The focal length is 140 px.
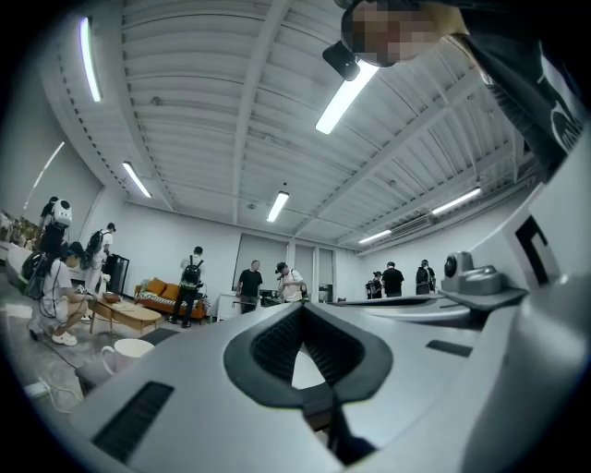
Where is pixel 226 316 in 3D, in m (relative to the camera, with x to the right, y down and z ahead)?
(-1.628, 1.850, 2.761)

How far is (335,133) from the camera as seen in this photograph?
5.187 feet

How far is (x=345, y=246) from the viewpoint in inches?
196.76

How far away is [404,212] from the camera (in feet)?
9.294

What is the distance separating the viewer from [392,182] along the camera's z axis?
7.411ft

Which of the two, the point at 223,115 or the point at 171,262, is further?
the point at 171,262

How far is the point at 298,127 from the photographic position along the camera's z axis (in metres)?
1.534

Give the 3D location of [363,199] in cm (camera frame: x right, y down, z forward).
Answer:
(144.9, -82.1, 284.0)

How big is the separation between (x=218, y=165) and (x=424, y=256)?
5.510 meters

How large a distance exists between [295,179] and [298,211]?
1.071 meters

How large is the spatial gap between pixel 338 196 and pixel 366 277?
3.832 meters

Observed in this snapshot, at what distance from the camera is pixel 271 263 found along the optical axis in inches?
165.44

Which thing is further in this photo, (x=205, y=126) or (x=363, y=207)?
(x=363, y=207)

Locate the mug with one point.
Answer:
(125, 353)

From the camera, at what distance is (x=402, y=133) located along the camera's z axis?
1.329 m

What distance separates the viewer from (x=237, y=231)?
13.184ft

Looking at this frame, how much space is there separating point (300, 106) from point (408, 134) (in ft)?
4.556

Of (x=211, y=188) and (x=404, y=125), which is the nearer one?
(x=404, y=125)
